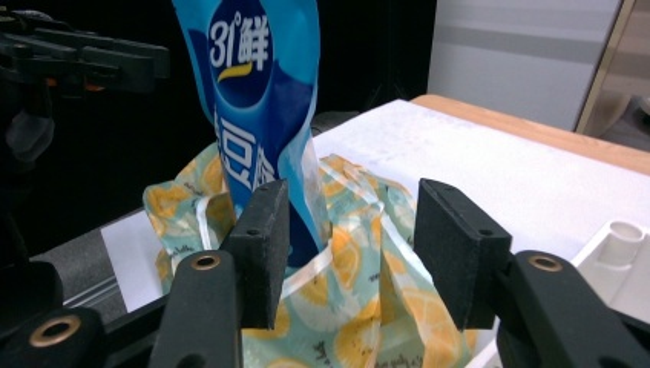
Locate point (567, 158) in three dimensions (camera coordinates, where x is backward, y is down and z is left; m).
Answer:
(-0.402, -0.031, -0.296)

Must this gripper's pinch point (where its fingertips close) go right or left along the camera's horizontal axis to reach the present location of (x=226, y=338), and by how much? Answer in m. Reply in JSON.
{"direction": "left", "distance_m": 0.024}

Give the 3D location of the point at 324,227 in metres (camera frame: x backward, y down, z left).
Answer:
(-0.193, 0.025, 0.000)

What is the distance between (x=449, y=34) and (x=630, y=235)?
1.537 metres

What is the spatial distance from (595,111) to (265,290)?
1.632m

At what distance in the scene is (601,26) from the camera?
1.100 meters

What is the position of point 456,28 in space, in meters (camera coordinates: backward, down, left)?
(-1.474, -0.693, -0.587)

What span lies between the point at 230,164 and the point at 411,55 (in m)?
1.410

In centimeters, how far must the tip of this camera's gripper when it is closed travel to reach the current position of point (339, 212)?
14.9

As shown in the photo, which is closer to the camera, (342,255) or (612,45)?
(342,255)

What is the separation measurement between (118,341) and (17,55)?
23.6 centimetres

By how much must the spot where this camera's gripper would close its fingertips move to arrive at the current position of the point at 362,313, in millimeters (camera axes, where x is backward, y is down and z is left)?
(-55, 59, -11)

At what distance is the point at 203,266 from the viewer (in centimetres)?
6.9

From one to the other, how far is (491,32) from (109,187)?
161.6 cm

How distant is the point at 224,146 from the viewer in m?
0.217

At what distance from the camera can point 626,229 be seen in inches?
8.01

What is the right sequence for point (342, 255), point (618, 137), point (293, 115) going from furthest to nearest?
point (618, 137) > point (342, 255) > point (293, 115)

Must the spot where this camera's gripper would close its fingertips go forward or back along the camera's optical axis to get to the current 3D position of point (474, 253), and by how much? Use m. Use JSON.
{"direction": "back", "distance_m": 0.042}

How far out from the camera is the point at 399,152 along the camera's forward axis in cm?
45.4

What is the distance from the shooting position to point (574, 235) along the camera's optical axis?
305 millimetres

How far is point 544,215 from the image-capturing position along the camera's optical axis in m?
0.329

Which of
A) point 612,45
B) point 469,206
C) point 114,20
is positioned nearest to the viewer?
point 469,206

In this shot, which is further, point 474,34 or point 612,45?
point 474,34

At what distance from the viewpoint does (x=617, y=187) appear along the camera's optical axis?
0.350 m

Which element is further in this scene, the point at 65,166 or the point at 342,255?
the point at 65,166

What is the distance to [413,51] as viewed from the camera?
1427mm

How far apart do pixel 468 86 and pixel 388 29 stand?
47.5 centimetres
